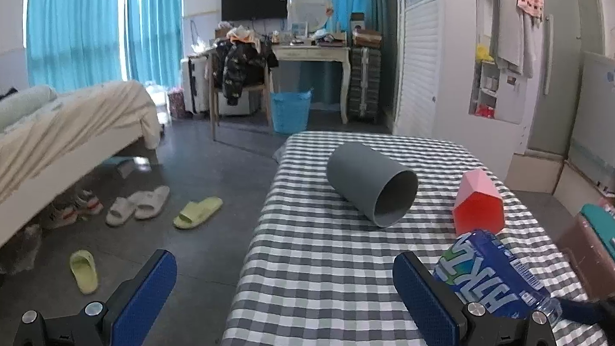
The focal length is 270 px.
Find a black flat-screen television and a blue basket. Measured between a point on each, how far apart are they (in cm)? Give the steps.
Black flat-screen television: pixel (258, 0), depth ≈ 229.3 cm
Blue basket: pixel (289, 107), depth ≈ 199.6 cm
Offset in the image plane ≈ 132.3 cm
Depth offset = 229.3 − 199.6 = 29.7 cm
Straight-line distance = √(offset in the image plane² + depth offset²) = √(132.3² + 29.7²) = 135.6 cm
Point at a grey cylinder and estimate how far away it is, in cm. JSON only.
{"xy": [378, 184], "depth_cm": 25.3}
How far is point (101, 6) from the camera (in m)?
2.15
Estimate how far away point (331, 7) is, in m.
2.18
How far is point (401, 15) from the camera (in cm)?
165.1
